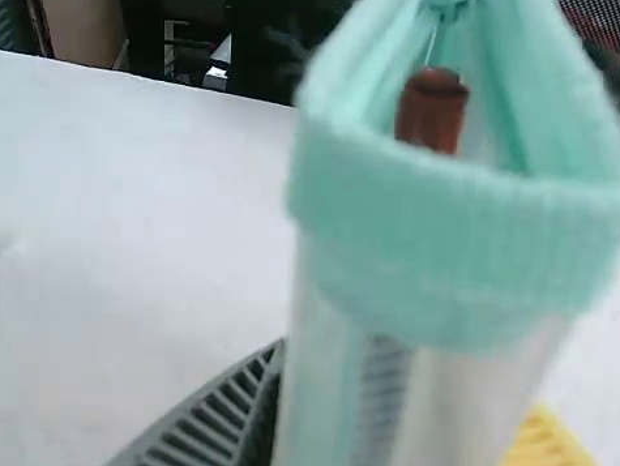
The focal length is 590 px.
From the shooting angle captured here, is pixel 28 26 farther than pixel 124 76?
Yes

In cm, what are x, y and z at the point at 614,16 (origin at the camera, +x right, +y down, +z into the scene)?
(30.8, -21.9, 59.0)

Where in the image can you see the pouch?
(462, 239)

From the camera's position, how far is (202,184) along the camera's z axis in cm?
39.5

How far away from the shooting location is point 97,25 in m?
1.22

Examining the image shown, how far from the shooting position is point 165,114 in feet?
1.48

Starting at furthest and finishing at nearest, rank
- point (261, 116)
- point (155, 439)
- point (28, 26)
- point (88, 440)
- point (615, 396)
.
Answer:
point (28, 26) → point (261, 116) → point (615, 396) → point (88, 440) → point (155, 439)

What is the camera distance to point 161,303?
0.31 m

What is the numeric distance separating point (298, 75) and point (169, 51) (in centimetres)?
119.7

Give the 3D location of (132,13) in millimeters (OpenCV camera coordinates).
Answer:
(-418, -518, 1419)

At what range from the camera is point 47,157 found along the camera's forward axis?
15.33 inches

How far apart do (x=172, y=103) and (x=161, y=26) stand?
1.30 metres

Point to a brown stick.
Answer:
[435,105]

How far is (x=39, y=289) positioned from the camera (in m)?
0.31

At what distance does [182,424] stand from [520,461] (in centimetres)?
5.5

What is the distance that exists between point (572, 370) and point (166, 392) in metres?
0.21

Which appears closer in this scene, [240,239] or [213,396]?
[213,396]

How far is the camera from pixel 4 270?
31.3 centimetres

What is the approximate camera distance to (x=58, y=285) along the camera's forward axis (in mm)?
311
